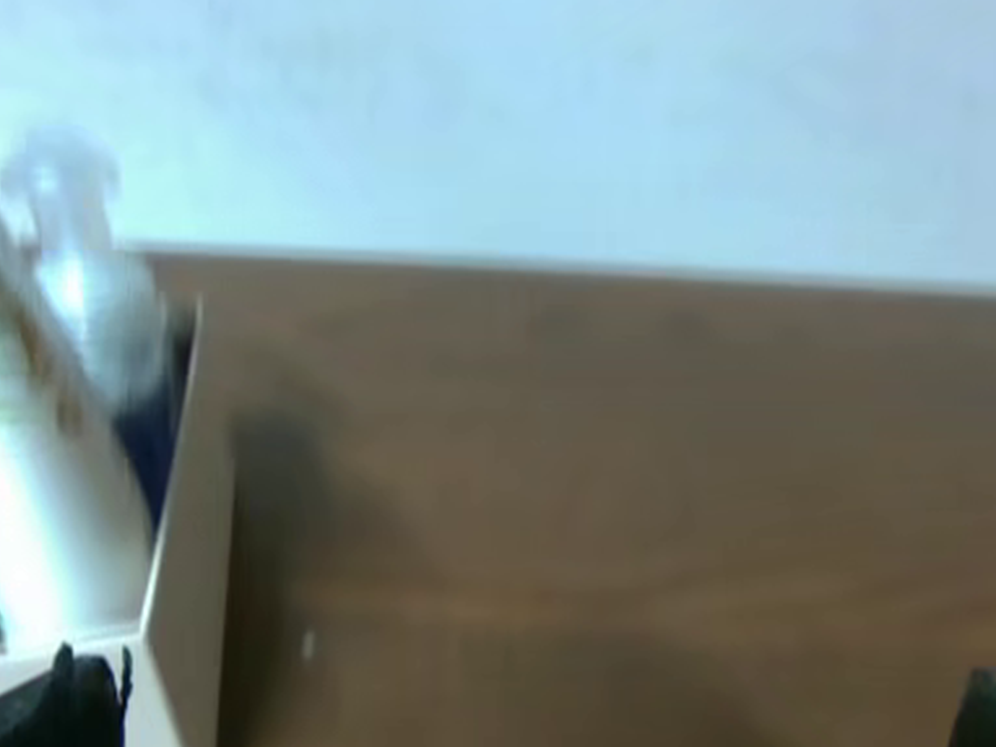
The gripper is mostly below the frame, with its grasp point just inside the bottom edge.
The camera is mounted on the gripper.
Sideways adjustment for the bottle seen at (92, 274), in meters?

Left 0.146 m.

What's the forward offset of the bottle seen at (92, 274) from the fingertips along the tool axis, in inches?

About 7.8 in.

